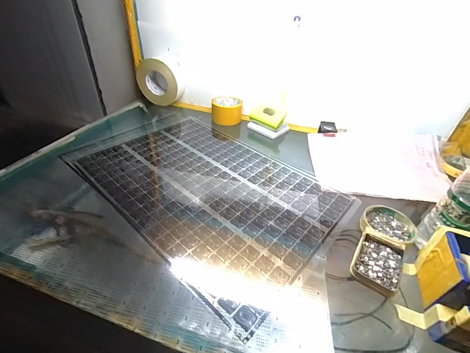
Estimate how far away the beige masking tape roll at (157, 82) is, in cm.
78.0
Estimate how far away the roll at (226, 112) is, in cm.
74.5
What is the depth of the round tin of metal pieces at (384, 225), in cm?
42.6
